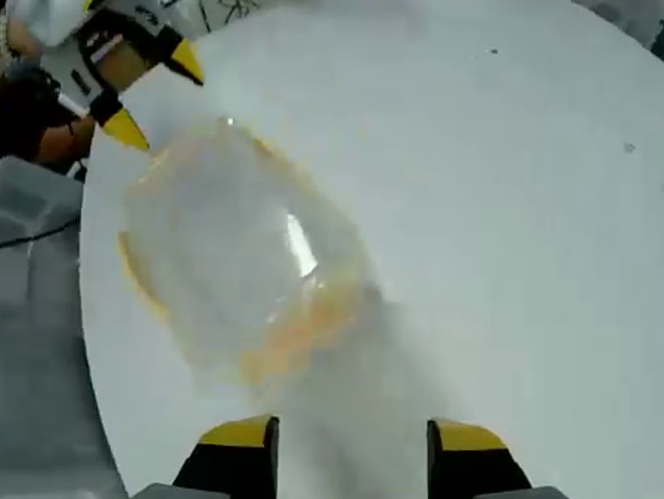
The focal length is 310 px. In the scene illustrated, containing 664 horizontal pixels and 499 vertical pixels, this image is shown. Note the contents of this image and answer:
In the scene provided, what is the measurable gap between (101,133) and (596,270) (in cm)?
73.1

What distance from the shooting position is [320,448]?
167 millimetres

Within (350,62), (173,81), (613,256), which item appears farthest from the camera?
(173,81)

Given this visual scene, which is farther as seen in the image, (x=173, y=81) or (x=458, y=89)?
(x=173, y=81)

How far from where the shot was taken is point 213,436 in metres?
0.09

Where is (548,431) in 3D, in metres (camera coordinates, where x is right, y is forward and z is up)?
(0.139, 0.139, -0.113)

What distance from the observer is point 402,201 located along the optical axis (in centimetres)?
23.5

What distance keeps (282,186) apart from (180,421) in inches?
8.22

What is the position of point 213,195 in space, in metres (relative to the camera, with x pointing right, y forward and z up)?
(-0.112, 0.279, 0.053)

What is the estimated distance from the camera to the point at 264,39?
43.1 cm

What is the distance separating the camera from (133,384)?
0.691ft

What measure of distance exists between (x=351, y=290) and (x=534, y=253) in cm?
13.9

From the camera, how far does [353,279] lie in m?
0.21

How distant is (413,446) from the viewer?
0.16m

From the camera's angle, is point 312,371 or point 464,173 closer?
point 312,371

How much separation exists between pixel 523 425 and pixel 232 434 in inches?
6.76

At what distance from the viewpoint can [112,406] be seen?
0.672ft

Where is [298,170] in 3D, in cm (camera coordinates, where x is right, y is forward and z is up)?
(-2.9, 26.9, 7.0)

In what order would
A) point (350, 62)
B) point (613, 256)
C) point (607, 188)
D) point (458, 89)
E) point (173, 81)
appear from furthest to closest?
point (173, 81) > point (350, 62) > point (458, 89) > point (607, 188) > point (613, 256)

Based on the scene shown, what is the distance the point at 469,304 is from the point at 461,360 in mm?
38

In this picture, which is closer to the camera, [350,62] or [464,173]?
[464,173]

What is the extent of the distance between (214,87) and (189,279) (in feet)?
0.96

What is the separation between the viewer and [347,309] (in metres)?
0.20
